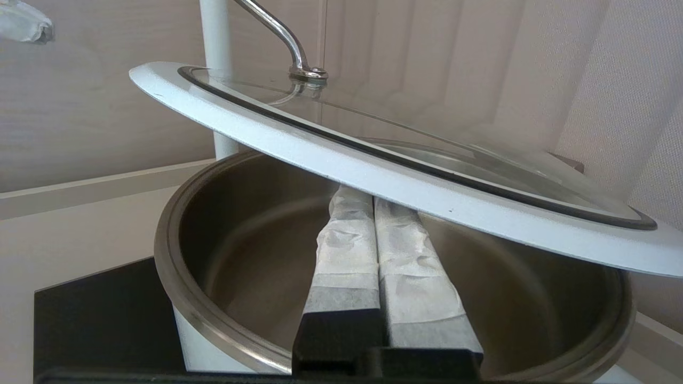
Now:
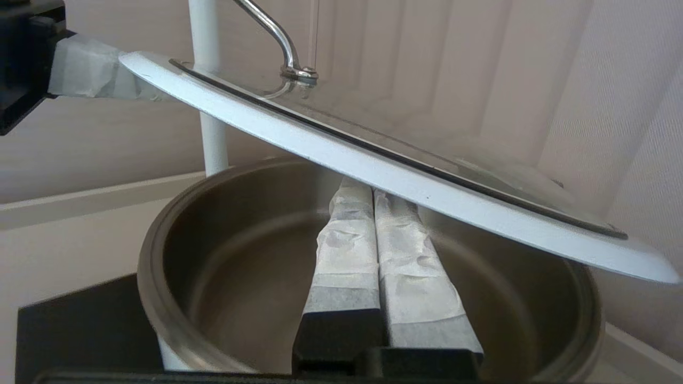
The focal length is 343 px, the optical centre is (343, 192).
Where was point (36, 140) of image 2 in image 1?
[47, 125]
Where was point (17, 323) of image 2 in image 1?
[34, 306]
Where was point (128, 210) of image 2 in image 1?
[139, 196]
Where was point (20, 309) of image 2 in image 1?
[36, 292]
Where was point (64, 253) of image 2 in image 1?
[77, 237]
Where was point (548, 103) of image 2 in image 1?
[567, 85]
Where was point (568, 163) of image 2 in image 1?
[587, 146]
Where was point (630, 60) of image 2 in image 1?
[657, 37]
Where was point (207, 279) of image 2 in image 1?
[221, 263]
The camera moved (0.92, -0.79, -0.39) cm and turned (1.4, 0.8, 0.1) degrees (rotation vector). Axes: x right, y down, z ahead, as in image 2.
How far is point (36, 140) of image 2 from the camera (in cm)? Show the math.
Match in image 1: (47, 125)
Lens distortion: small
With the camera's turn undone = (47, 125) rotated by (-1.4, -0.8, -0.1) degrees = (40, 133)
Disparity in y = 133 − 140 = -7 px, too small to triangulate
Depth by eye ≈ 44.8 cm
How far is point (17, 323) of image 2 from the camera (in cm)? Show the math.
Match in image 1: (34, 306)
Lens distortion: small
With the camera's turn undone = (34, 306) rotated by (-1.4, -0.8, -0.1) degrees = (23, 317)
Disparity in x = 23 − 17 = 6 px, too small to triangulate
Depth by eye ≈ 29.3 cm
